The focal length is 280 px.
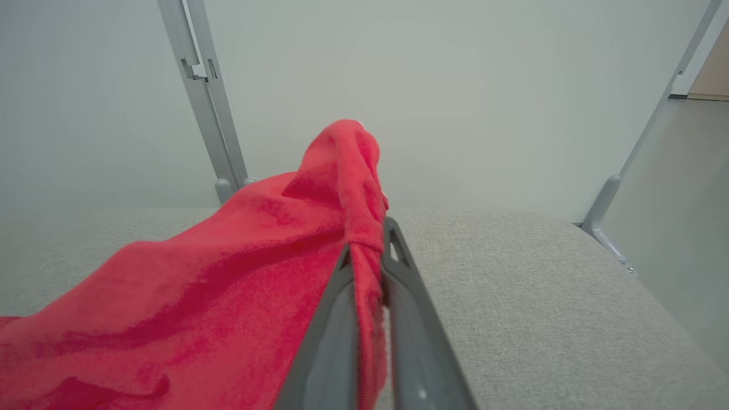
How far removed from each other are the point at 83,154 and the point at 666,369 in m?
0.989

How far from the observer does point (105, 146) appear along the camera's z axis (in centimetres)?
60.6

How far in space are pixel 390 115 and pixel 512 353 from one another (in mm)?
495

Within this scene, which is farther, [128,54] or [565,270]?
[128,54]

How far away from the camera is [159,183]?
0.667 meters

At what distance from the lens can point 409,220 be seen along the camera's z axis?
0.350 meters

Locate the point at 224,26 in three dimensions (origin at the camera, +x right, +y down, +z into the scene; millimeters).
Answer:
(-250, -318, 493)

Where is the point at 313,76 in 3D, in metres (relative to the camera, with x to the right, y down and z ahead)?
(-0.098, -0.250, 0.547)

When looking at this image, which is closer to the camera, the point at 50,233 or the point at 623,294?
the point at 623,294

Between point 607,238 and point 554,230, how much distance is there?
24.97 inches

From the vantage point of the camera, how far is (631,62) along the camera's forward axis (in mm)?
555

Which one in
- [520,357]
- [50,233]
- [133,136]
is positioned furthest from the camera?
[133,136]

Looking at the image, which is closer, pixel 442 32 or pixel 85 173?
pixel 442 32

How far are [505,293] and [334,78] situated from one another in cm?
48.1

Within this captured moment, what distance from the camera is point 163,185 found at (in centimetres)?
67.1

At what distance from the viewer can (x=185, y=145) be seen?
0.618 metres

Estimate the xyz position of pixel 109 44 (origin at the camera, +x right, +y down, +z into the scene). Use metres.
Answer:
(-0.471, -0.296, 0.495)

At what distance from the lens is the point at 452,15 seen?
49.8cm

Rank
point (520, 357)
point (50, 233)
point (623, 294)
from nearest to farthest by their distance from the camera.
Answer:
point (520, 357) → point (623, 294) → point (50, 233)

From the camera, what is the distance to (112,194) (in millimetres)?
675

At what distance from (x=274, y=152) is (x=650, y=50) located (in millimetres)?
818

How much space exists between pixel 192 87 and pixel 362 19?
35.8cm

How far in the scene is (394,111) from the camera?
594 mm
